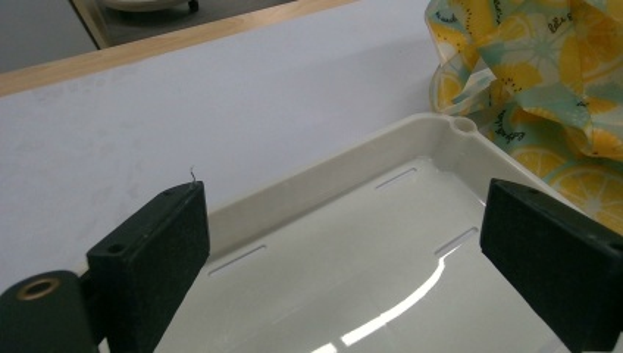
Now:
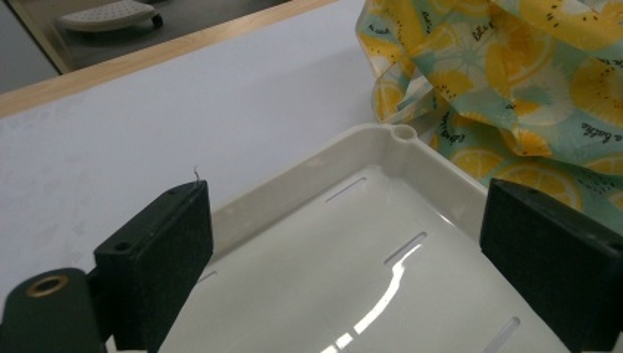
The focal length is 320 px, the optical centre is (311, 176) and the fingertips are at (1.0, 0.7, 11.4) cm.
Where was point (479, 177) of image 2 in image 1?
[539, 176]
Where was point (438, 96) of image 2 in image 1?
[499, 91]
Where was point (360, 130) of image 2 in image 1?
[416, 119]
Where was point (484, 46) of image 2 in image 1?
[560, 38]
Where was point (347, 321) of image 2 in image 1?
[381, 307]
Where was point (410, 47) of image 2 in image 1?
[478, 37]
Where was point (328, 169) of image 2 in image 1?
[376, 158]
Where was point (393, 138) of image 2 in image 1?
[451, 130]
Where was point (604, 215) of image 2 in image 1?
out of view
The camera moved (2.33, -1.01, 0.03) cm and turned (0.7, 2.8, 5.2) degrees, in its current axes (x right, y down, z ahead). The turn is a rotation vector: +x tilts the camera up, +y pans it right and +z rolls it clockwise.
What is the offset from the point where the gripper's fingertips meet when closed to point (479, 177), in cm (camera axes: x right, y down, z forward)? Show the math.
In image 1: (539, 176)
Lens distortion: small
Corrected for the turn = (539, 176) rotated by (-0.7, -2.8, -5.2) degrees = (515, 161)
Shift in x = 515 − 479 = 36 px
Pixels from centre = 515 − 311 = 204 px
Depth = (focal length × move right − pixels from centre × move ahead) / shift = (320 × 2.33 − 204 × 0.03) / 36 = (745.6 − 6.12) / 36 = 739.48 / 36 = 20.5 cm
Right of the camera = (x − centre x) × depth / focal length = (479 − 311) × 20.5 / 320 = 10.8 cm
Down from the camera = (y − centre y) × depth / focal length = (177 − 176) × 20.5 / 320 = 0.1 cm
Offset = (right, down, depth) − fingertips = (10.8, 0.1, 20.5) − (1.0, 0.7, 11.4) = (9.8, -0.6, 9.1) cm
Is that point where the fingertips would close? no
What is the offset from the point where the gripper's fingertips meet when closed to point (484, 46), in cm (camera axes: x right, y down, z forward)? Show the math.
In image 1: (560, 38)
Lens distortion: small
Corrected for the turn = (560, 38) rotated by (-0.7, -2.8, -5.2) degrees = (522, 27)
Shift in x = 522 − 484 = 38 px
Pixels from centre = 522 − 311 = 211 px
Depth = (focal length × move right − pixels from centre × move ahead) / shift = (320 × 2.33 − 211 × 0.03) / 38 = (745.6 − 6.33) / 38 = 739.27 / 38 = 19.5 cm
Right of the camera = (x − centre x) × depth / focal length = (484 − 311) × 19.5 / 320 = 10.5 cm
Down from the camera = (y − centre y) × depth / focal length = (46 − 176) × 19.5 / 320 = -7.9 cm
Offset = (right, down, depth) − fingertips = (10.5, -7.9, 19.5) − (1.0, 0.7, 11.4) = (9.5, -8.6, 8.1) cm
Is that point where the fingertips would close? no
